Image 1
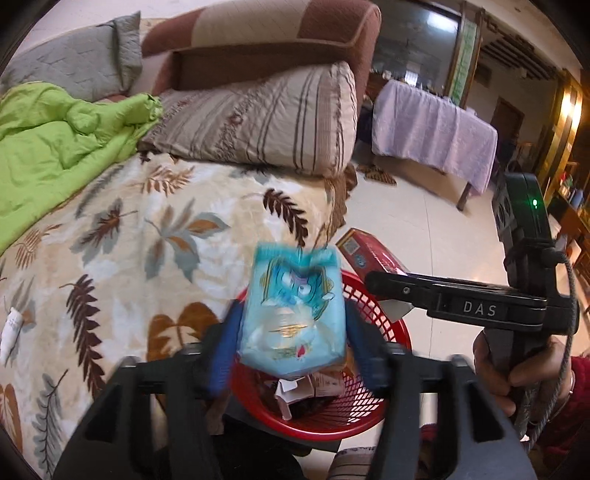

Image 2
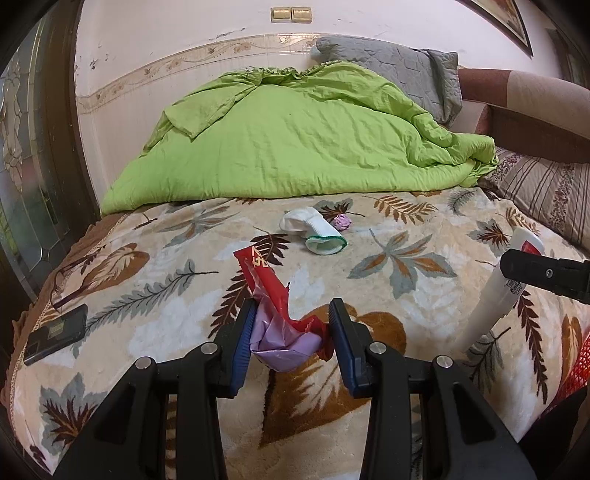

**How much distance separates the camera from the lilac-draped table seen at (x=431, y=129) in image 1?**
126.9 centimeters

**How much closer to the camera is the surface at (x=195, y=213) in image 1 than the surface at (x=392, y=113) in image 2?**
29.0 centimeters

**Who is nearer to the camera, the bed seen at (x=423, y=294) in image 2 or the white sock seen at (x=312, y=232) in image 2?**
The bed

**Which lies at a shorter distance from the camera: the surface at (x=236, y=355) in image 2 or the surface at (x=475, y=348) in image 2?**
The surface at (x=236, y=355) in image 2

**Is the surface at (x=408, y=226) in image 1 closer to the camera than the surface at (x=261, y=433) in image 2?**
No

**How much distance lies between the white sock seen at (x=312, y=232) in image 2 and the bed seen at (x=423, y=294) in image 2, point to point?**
16.9 centimeters

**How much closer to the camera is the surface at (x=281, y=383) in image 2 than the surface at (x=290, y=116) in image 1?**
27.0 centimeters

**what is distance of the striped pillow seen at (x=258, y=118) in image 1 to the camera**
45.5 centimeters

